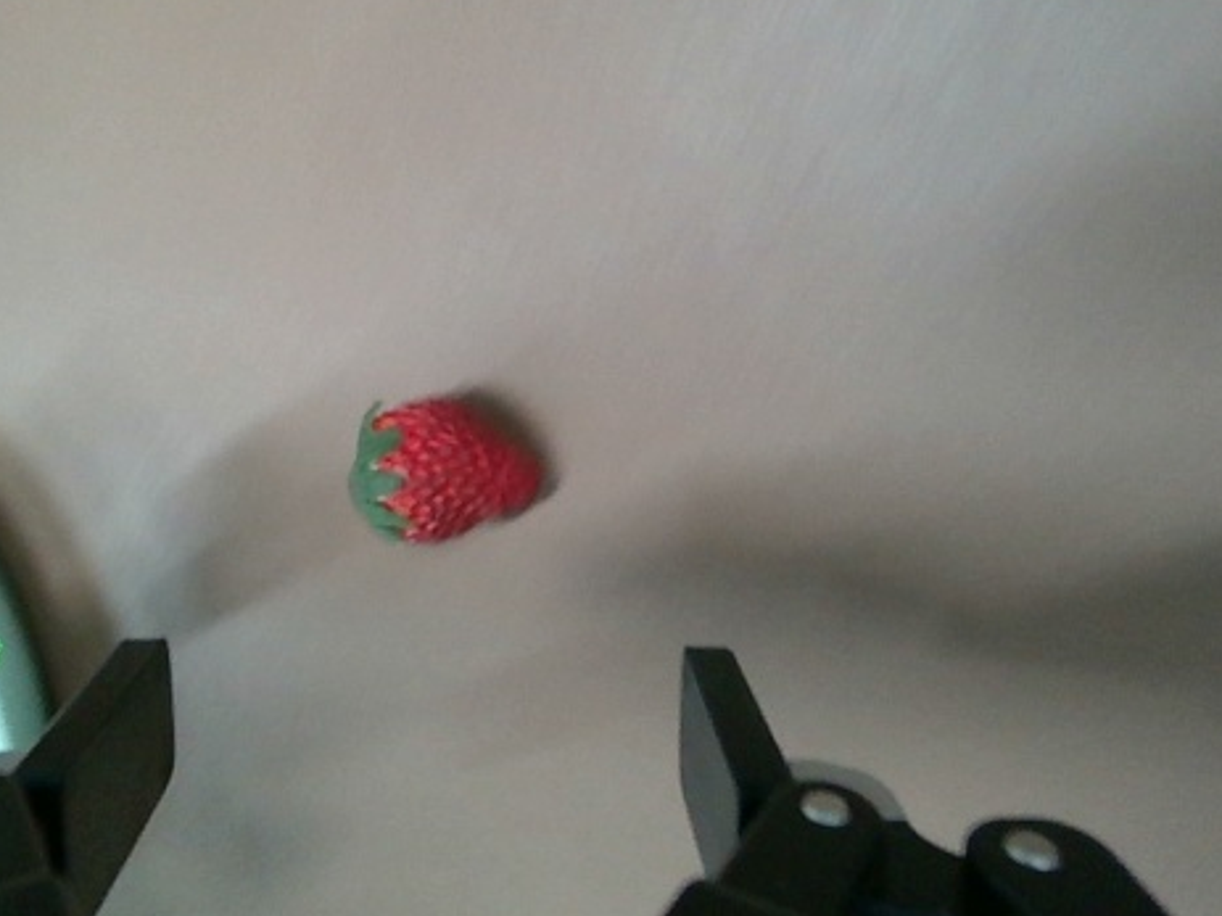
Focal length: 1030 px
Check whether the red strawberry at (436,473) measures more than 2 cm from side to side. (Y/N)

Y.

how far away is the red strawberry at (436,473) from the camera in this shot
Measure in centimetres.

21.8 cm.

